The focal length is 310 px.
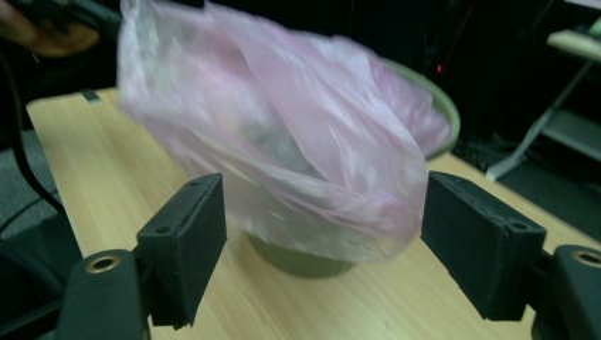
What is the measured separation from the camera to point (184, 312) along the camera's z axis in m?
0.069

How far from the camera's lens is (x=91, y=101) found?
55.4 centimetres

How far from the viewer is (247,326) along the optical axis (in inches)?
11.83

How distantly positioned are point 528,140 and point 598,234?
0.547 m

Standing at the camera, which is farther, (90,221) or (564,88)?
(564,88)

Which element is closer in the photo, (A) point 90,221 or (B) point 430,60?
(A) point 90,221

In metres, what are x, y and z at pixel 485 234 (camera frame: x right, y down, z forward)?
(0.044, 0.015, 0.073)

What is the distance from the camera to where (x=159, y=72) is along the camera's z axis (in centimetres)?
23.0

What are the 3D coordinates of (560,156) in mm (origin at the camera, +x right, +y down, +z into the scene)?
(1534, -79, 1799)

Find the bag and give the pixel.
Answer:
(284, 133)

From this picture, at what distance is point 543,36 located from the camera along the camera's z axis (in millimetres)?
1395

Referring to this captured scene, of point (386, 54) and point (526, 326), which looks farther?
point (386, 54)

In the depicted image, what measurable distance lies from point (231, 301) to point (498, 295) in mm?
291

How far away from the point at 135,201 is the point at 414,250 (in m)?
0.369

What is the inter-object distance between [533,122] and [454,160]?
1.565 metres

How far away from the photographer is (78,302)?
0.171ft

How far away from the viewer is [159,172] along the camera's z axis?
17.38 inches

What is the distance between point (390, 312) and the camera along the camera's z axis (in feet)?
1.100
